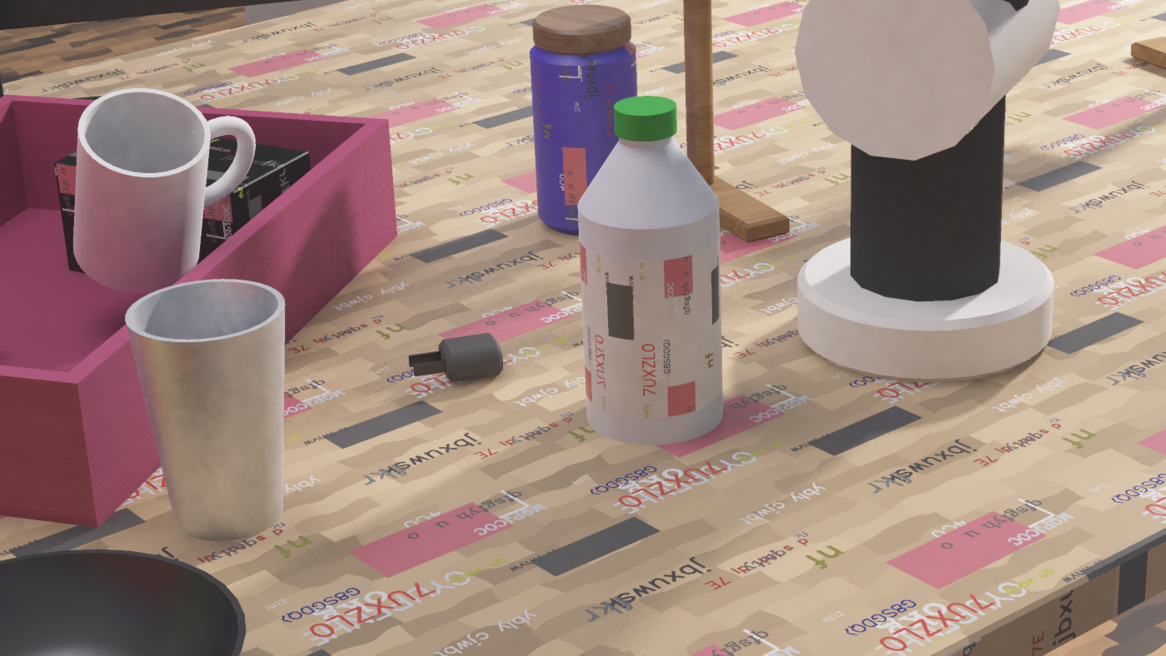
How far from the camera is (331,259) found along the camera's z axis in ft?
4.363

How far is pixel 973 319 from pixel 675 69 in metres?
0.566

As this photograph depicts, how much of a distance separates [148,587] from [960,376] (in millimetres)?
442

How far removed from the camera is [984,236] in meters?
1.206

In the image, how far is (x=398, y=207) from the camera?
57.82 inches

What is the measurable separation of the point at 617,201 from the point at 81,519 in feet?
0.965

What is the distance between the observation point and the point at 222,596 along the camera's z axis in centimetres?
95.6

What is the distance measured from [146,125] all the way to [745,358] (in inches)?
13.68

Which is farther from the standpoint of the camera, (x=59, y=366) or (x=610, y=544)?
(x=59, y=366)

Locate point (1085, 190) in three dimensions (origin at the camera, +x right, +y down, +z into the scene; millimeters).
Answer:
(313, -86, 1448)

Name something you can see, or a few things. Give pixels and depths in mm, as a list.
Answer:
- cup [215, 401]: 1041 mm
- mug [147, 210]: 1218 mm

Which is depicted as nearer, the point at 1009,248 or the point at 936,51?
the point at 936,51

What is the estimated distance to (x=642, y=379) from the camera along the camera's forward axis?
1.136 m

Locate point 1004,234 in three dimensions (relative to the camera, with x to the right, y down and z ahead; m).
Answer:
(0.251, -0.056, 1.386)

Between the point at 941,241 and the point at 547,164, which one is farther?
the point at 547,164

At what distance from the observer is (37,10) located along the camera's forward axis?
1.553 metres

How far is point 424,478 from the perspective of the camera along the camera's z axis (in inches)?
44.38

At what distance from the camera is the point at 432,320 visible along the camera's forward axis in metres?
1.303
